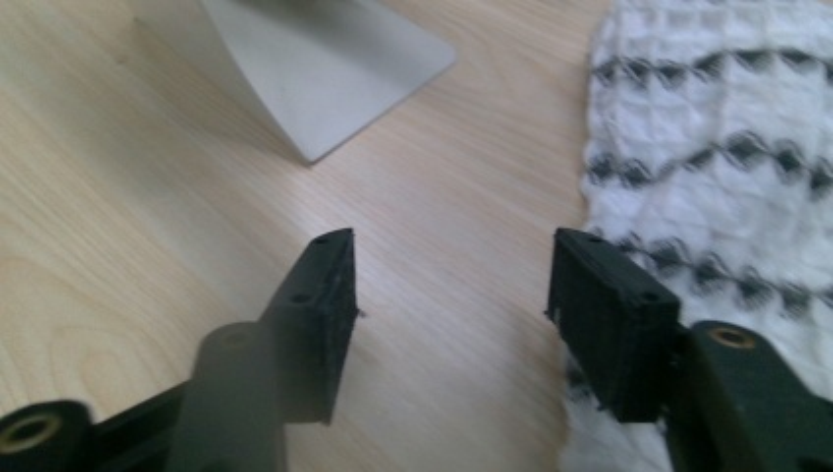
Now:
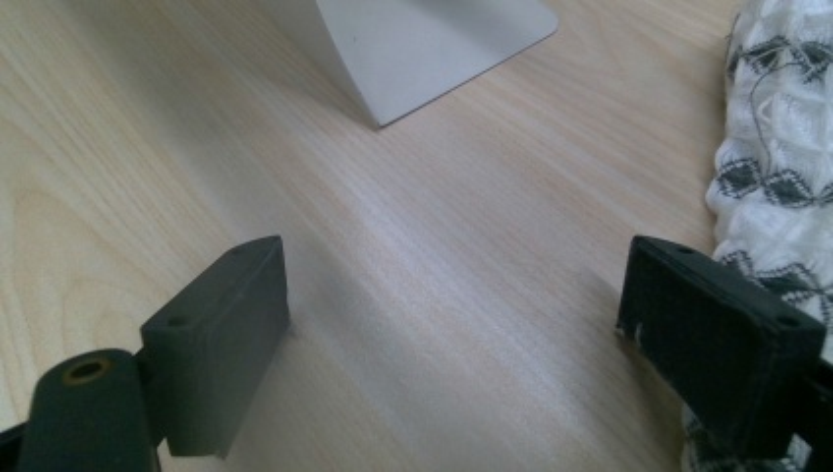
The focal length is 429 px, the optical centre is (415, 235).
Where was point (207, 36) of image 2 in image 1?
[150, 100]
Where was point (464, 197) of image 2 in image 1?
[386, 213]
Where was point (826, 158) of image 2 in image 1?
[656, 147]
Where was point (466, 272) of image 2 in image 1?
[393, 275]
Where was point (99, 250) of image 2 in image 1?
[76, 301]
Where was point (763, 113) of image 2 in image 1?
[610, 117]
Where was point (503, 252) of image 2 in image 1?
[422, 254]
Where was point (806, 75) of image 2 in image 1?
[635, 85]
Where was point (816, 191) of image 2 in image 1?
[654, 173]
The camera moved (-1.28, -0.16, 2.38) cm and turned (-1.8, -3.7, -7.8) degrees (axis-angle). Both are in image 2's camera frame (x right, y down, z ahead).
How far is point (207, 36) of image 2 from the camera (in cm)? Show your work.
In image 1: (150, 100)
Lens distortion: small
Corrected for the turn = (150, 100) rotated by (1.8, 3.7, 7.8) degrees = (205, 58)
Parallax in y = 58 - 36 = 22 px
Pixels from centre = 58 - 235 = -177 px
Depth = (focal length × move down - pixels from centre × move ahead) / parallax = (429 × (-0.16) - (-177) × 2.38) / 22 = (-68.64 - (-421.26)) / 22 = 352.62 / 22 = 16.0 cm
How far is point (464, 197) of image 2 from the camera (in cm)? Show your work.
In image 1: (386, 213)
Lens distortion: small
Corrected for the turn = (386, 213) rotated by (1.8, 3.7, 7.8) degrees = (418, 198)
Parallax in x = 418 - 464 = -46 px
Pixels from centre = 418 - 415 = 3 px
Depth = (focal length × move right - pixels from centre × move ahead) / parallax = (429 × (-1.28) - 3 × 2.38) / (-46) = (-549.12 - 7.14) / (-46) = -556.26 / (-46) = 12.1 cm
